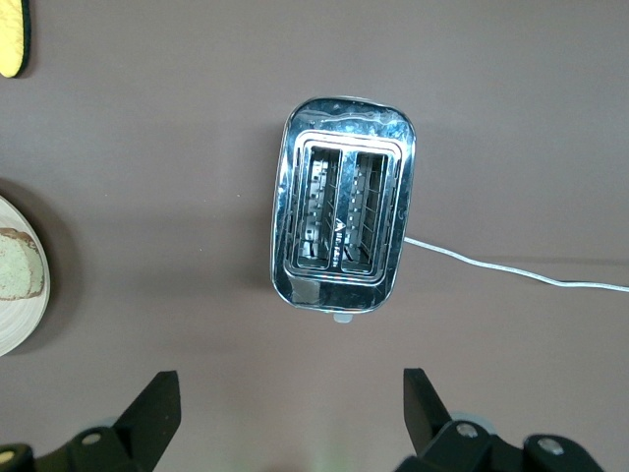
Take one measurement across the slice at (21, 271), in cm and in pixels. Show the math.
Physical span ~ 10.2 cm
Endpoints: (21, 232), (21, 298)
Span in pixels = 298 - 232 = 66 px
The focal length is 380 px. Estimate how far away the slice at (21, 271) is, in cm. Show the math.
Distance = focal length * physical span / span in pixels = 380 * 10.2 / 66 = 58.7 cm
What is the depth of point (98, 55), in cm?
56.1
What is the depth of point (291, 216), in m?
0.438
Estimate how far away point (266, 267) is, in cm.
62.9
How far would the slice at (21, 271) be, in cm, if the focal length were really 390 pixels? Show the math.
Distance = focal length * physical span / span in pixels = 390 * 10.2 / 66 = 60.3 cm
